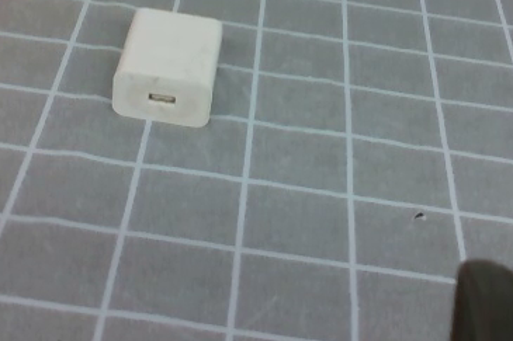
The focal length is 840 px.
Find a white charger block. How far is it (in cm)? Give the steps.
Position in the image: (165, 77)
Endpoints: (158, 120), (175, 13)
Apparent size = sqrt((175 - 158)**2 + (120 - 13)**2) = 108 px
Actual size ~ 5.4 cm
Distance = focal length * actual size / apparent size = 840 * 5.4 / 108 = 42.0 cm
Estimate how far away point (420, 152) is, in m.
0.410
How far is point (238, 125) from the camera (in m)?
0.408
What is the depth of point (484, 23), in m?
0.495
